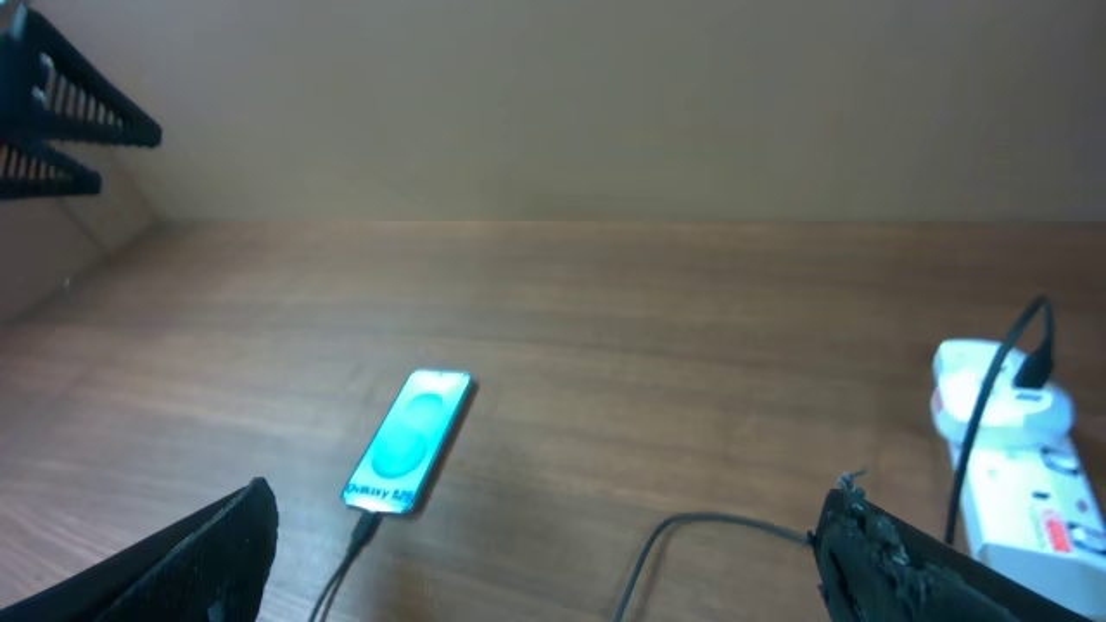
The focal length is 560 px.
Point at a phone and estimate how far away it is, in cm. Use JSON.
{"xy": [389, 484], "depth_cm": 45.9}
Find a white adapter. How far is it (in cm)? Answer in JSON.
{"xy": [1034, 533], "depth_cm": 32.6}
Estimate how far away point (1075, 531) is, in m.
0.32
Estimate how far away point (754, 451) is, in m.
0.43
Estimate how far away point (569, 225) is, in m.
0.73
